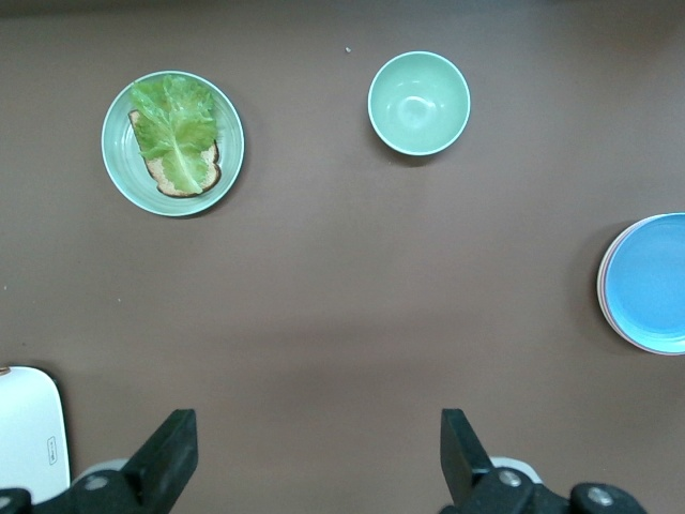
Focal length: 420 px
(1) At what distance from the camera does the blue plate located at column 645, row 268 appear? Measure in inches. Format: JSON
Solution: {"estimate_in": 23.1}
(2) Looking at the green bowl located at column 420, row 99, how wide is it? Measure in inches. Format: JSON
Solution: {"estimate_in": 5.3}
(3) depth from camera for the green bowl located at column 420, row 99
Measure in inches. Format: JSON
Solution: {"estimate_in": 22.9}
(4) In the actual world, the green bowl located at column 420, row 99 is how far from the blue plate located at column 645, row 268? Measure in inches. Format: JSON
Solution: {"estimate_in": 15.8}
